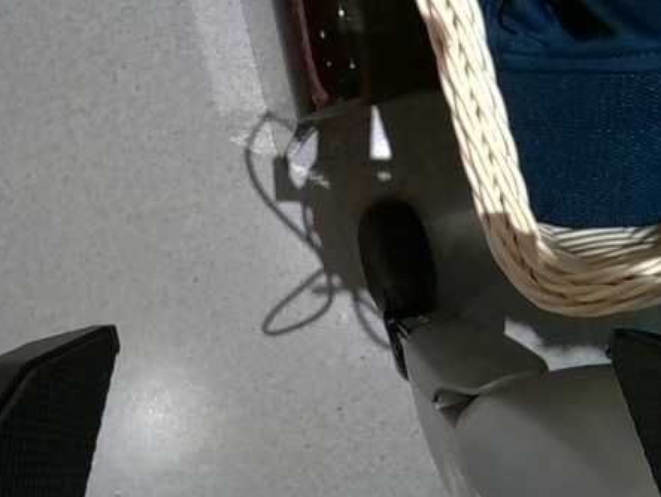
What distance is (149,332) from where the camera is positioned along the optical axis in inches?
24.84

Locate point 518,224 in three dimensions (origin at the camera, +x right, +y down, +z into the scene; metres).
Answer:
(0.063, -0.008, 0.203)

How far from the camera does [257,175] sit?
593 mm

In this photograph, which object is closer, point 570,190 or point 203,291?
point 570,190

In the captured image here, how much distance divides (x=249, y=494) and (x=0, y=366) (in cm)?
62.2

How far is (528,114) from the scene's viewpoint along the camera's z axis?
0.247m

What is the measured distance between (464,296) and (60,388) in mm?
545

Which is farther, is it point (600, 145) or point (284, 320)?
point (284, 320)

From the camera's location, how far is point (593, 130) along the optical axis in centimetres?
24.7

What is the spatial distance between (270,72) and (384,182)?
6.01 inches

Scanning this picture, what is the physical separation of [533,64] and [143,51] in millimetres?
449

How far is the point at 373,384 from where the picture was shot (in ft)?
2.018

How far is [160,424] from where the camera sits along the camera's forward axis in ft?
2.120

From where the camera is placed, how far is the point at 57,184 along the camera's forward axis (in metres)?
0.613

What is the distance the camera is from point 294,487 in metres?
0.638

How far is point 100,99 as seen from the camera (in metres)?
0.596

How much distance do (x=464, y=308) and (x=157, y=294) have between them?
32.3cm

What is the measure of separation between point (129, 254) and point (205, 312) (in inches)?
4.04

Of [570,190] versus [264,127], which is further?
[264,127]

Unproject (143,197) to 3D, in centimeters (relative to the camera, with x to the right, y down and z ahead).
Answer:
(-19.5, -5.3, 60.8)

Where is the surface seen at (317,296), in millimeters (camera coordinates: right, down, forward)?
(-15, 50, 606)
